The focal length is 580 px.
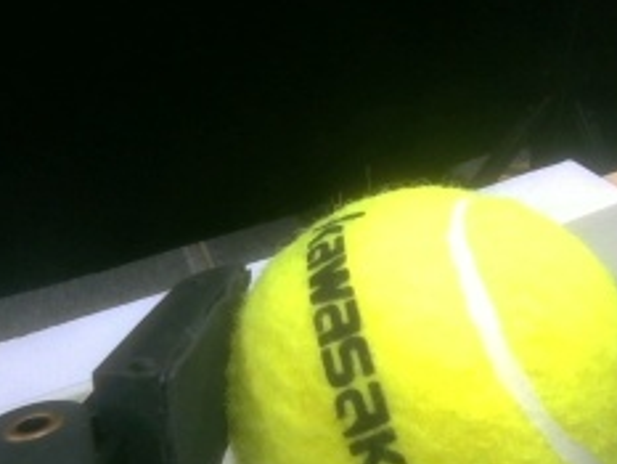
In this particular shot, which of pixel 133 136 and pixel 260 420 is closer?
pixel 260 420

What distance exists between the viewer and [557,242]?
0.070 metres

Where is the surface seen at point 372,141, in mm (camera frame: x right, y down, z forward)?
(121, -167, 1077)

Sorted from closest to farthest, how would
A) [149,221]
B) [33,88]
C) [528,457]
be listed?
1. [528,457]
2. [33,88]
3. [149,221]

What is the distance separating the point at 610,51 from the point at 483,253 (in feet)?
4.289

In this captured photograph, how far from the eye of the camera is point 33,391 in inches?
9.65

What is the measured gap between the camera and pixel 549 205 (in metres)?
0.329

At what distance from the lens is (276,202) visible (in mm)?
1051

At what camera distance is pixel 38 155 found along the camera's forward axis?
0.840 meters

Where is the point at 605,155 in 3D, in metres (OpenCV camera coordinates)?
(0.688, -0.180, 1.270)

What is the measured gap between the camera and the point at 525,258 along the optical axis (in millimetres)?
66

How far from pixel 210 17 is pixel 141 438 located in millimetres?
851

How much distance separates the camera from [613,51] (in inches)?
45.36

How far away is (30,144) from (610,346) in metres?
0.875

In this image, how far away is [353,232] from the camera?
70mm

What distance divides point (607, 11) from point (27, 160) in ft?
3.563

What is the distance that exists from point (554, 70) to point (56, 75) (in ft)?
3.152

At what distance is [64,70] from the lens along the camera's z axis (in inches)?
31.44

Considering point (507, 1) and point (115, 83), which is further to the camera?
point (507, 1)

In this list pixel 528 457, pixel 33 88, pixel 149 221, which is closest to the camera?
pixel 528 457

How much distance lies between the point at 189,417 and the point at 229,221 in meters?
0.969

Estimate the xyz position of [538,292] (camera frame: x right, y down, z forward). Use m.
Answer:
(0.026, 0.007, 0.063)

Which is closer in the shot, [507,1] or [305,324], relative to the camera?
[305,324]
